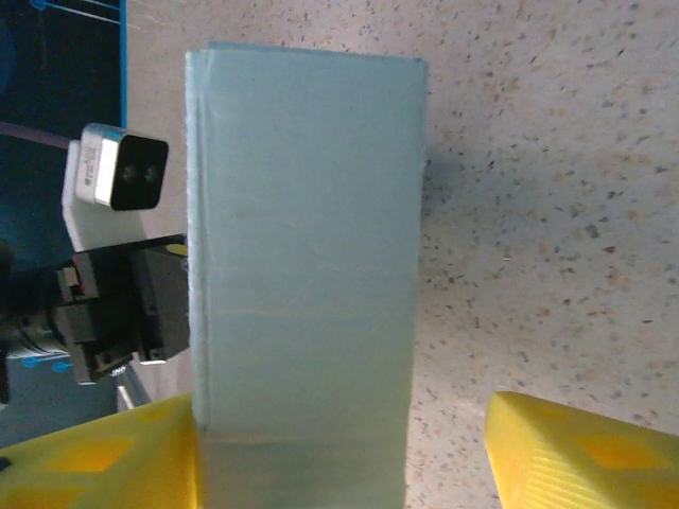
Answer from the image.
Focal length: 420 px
Q: whether point (102, 22) is farther from the viewer than point (592, 389)
(yes/no)
A: Yes
Q: whether point (244, 64) is farther from the viewer than point (503, 160)
(yes/no)
A: No
Q: whether point (346, 260) is farther from the viewer than point (633, 183)
(yes/no)
A: No
Q: Tell me if point (359, 132) is nearer to the camera than 90 mm. (yes/no)
A: Yes
Q: Please compute the straight-line distance between point (592, 389) and point (359, 132). In mm, please. A rough figure will do.
A: 125
